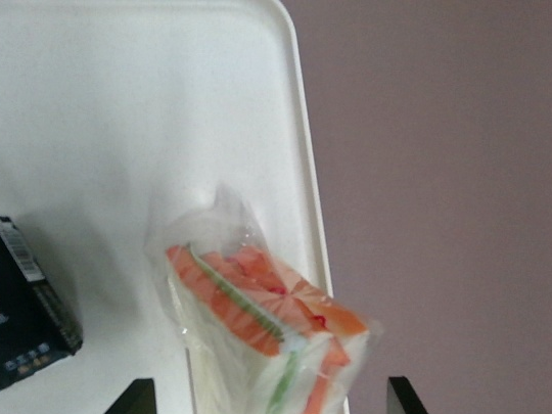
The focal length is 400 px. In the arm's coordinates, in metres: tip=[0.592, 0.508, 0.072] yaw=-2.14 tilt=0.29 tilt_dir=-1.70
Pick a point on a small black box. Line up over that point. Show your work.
Small black box: pixel (14, 307)
Where the gripper would land: (275, 381)
Error right in the picture ≈ -0.107 m
Error up in the picture ≈ 0.028 m
Picture right, in the arm's axes = (cos(yaw), sin(yaw)) = (cos(-2.14), sin(-2.14)) = (-0.539, -0.842)
Picture up, in the arm's axes = (-sin(yaw), cos(yaw)) = (0.842, -0.539)
Move = error right × picture right + error up × picture up = -0.107 × (-0.539, -0.842) + 0.028 × (0.842, -0.539) = (0.081, 0.075) m
Goal = tip + move = (0.592, 0.508) + (0.081, 0.075) = (0.673, 0.583) m
Length of the move = √(0.081² + 0.075²) = 0.110 m
Lined up before the move (within 0.02 m)? 0.110 ≥ 0.02, so no
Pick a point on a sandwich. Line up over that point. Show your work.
Sandwich: pixel (261, 348)
Where the gripper would land: (275, 381)
Error right in the picture ≈ -0.009 m
Error up in the picture ≈ 0.019 m
Picture right, in the arm's axes = (cos(yaw), sin(yaw)) = (cos(-2.14), sin(-2.14)) = (-0.539, -0.842)
Picture up, in the arm's axes = (-sin(yaw), cos(yaw)) = (0.842, -0.539)
Move = error right × picture right + error up × picture up = -0.009 × (-0.539, -0.842) + 0.019 × (0.842, -0.539) = (0.021, -0.003) m
Goal = tip + move = (0.592, 0.508) + (0.021, -0.003) = (0.613, 0.505) m
Length of the move = √(0.021² + (-0.003)²) = 0.021 m
Lined up before the move (within 0.02 m)? 0.021 ≥ 0.02, so no
